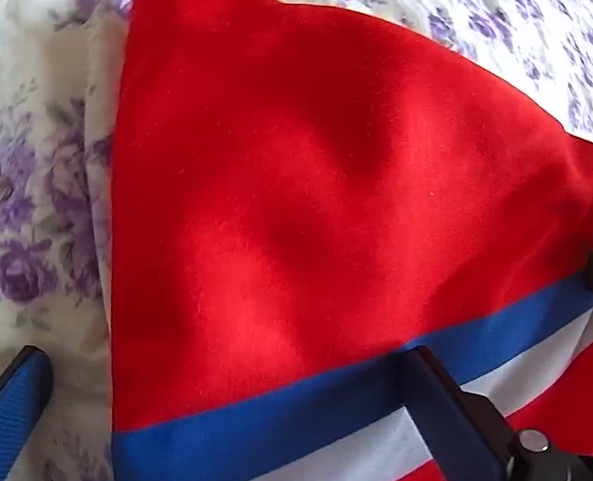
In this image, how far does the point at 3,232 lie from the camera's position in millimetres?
99

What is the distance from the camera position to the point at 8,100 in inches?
4.21

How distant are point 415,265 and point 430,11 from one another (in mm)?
161

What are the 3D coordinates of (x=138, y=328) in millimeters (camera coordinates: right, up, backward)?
(-36, -21, -90)

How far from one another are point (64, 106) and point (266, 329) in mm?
94

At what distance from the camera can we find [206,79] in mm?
103

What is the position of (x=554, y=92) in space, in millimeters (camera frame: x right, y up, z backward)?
(195, 104, -252)

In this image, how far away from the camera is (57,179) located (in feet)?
0.357

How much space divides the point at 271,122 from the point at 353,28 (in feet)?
0.134

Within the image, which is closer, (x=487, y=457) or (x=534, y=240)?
(x=487, y=457)

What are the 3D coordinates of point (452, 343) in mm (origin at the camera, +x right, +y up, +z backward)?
(50, -32, -123)

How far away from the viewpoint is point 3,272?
97 millimetres

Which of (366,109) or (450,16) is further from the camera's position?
(450,16)

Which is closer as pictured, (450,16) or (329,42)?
(329,42)

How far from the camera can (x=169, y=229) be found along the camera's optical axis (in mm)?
93

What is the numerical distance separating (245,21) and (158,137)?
0.043 m

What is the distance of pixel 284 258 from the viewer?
10.2cm

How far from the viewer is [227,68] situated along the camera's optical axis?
0.342 ft

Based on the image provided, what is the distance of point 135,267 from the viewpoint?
9.2 centimetres

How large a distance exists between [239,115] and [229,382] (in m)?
0.065

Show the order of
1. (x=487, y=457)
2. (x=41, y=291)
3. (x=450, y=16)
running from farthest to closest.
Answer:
(x=450, y=16) → (x=41, y=291) → (x=487, y=457)

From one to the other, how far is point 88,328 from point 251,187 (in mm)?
59

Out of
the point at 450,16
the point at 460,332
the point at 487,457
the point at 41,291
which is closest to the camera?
the point at 487,457
